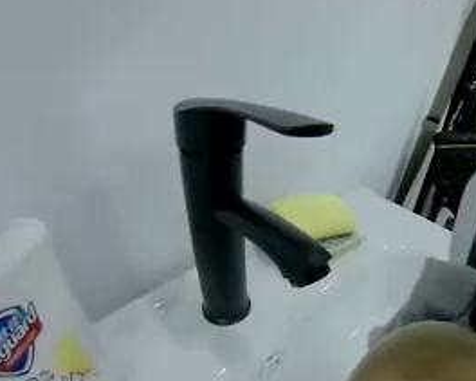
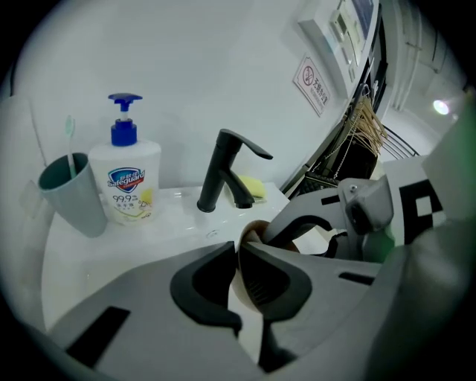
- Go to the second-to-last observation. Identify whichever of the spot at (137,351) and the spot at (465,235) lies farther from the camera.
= spot at (137,351)
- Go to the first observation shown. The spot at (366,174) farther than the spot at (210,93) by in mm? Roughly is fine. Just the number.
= 187
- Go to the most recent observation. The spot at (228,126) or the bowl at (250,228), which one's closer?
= bowl at (250,228)
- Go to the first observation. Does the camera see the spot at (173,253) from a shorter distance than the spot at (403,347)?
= No
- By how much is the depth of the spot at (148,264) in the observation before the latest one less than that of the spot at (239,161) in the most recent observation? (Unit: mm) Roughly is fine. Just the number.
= 53
